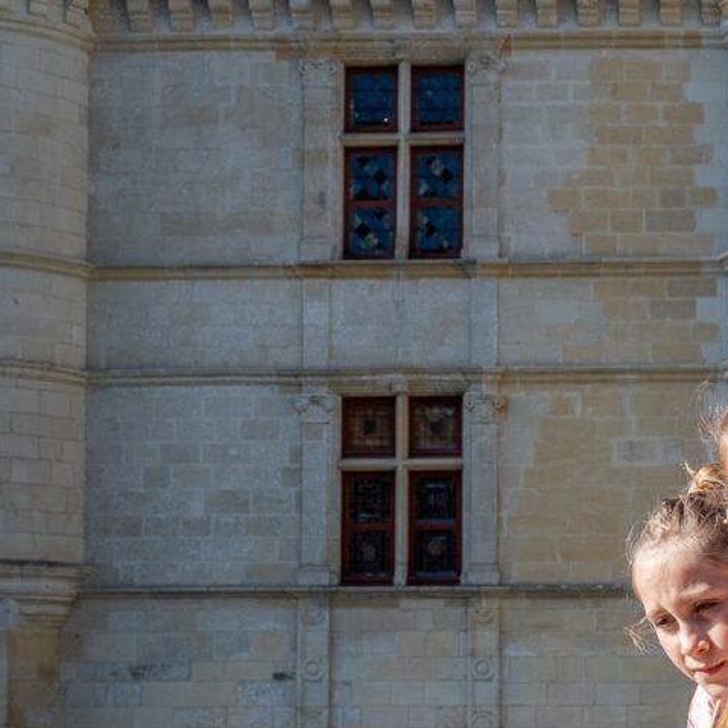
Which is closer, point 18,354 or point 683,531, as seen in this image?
point 683,531

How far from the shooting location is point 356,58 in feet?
67.5

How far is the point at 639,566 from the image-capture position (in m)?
3.64

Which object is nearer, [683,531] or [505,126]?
[683,531]

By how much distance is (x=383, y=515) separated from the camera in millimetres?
20275

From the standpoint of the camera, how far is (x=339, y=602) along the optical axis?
65.6 ft

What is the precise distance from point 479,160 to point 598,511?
3.09 m

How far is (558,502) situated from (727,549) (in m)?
16.5

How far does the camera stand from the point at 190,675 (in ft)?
65.7

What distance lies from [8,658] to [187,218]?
13.0 feet

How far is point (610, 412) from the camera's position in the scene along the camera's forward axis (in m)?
20.1

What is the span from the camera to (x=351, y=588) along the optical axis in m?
20.0

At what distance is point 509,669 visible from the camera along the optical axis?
19.8 meters

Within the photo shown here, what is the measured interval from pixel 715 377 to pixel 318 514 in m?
3.48

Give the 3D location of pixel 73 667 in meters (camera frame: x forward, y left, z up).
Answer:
(20.04, 2.39, -2.50)

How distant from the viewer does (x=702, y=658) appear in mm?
3650

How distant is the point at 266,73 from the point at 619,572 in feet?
16.8

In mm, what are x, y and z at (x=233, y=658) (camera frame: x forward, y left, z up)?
(20020, 1075, -2426)

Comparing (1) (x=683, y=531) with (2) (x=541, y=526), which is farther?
(2) (x=541, y=526)

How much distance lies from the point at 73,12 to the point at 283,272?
281cm

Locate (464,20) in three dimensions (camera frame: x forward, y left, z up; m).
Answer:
(20.44, -0.85, 2.89)
